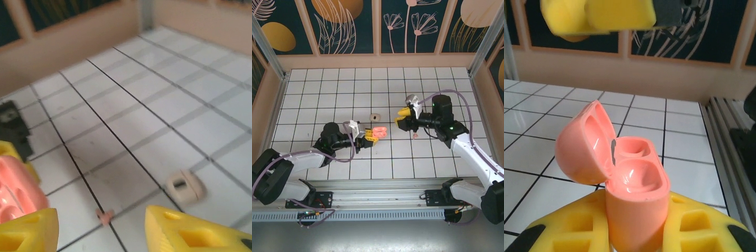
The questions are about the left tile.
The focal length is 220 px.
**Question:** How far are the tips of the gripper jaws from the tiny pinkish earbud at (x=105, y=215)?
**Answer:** That's about 25.7 cm.

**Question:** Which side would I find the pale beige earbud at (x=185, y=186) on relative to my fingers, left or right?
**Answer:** That's right.

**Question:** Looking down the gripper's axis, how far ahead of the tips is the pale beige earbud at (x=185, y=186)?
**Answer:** Roughly 19.1 cm.

